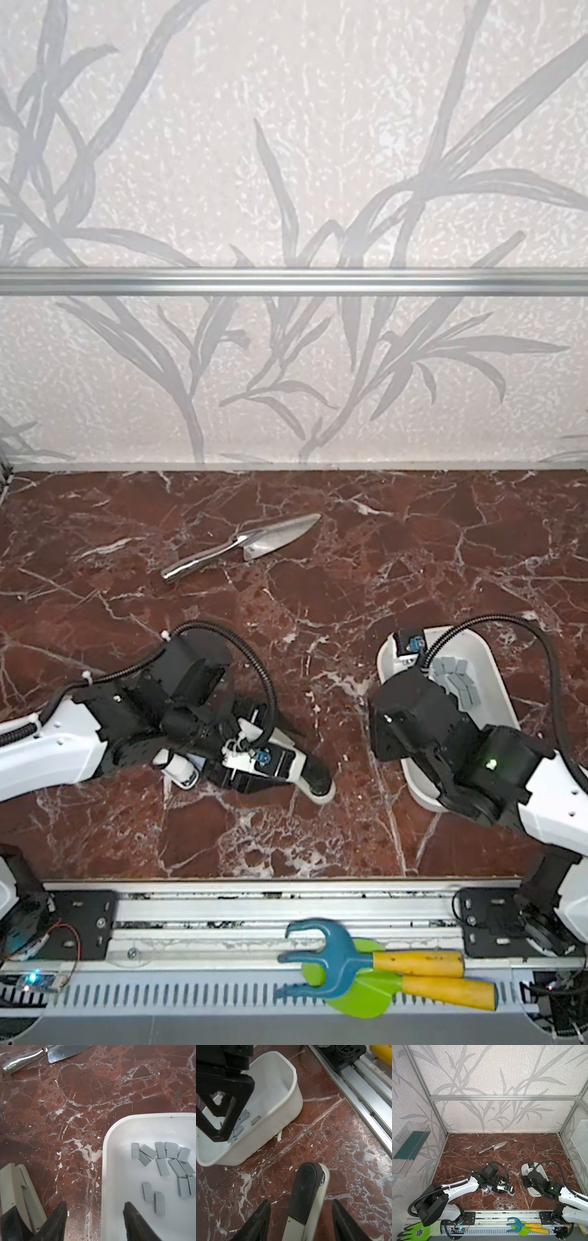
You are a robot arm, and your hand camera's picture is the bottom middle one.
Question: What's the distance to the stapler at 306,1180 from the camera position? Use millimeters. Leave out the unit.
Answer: 128

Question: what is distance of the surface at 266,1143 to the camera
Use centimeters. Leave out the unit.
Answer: 25.2

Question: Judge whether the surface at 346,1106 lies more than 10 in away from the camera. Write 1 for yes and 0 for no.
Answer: 0

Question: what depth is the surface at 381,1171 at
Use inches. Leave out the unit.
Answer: 5.8

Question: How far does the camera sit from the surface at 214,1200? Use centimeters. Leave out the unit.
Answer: 26.2

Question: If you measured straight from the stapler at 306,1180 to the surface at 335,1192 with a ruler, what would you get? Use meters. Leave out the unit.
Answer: 0.067

